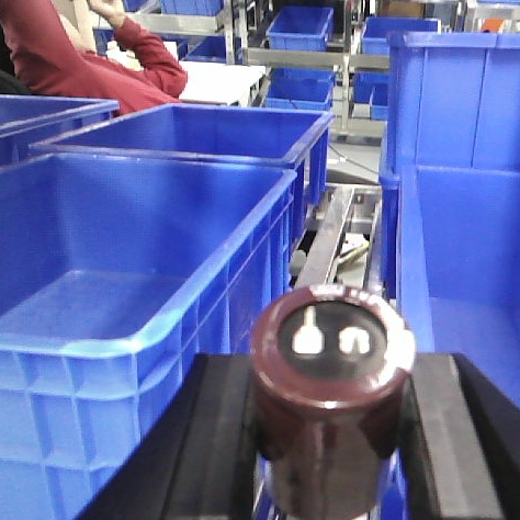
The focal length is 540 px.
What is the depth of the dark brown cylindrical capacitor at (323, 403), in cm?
9.6
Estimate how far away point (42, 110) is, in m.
1.01
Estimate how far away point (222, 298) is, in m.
0.39
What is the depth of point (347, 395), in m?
0.09
